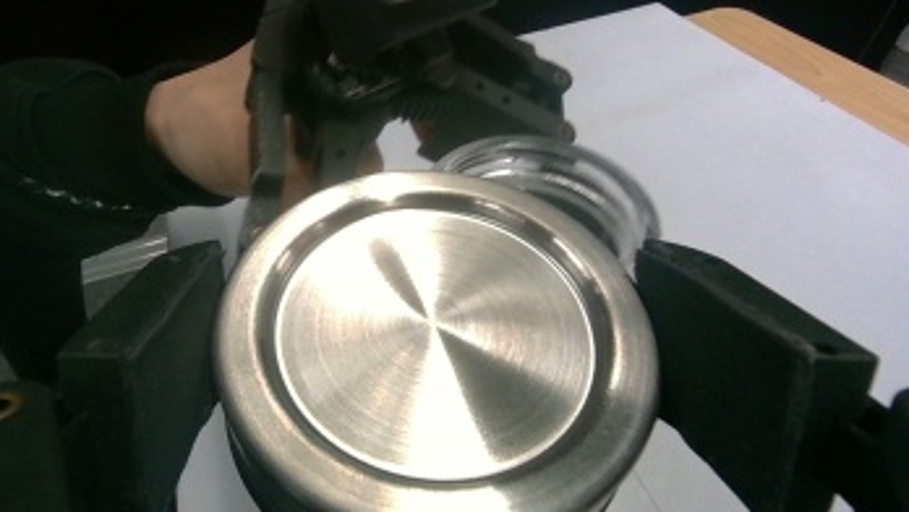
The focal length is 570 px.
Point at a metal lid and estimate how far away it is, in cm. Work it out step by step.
Pixel: (437, 351)
Endpoints: (218, 363), (654, 363)
Apparent size = 654 − 218 = 436 px
Physical size ≈ 6.0 cm
Depth = focal length × physical size / apparent size = 570 × 6.0 / 436 = 7.8 cm
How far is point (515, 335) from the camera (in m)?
0.080
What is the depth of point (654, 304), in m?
0.087
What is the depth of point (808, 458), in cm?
6.5
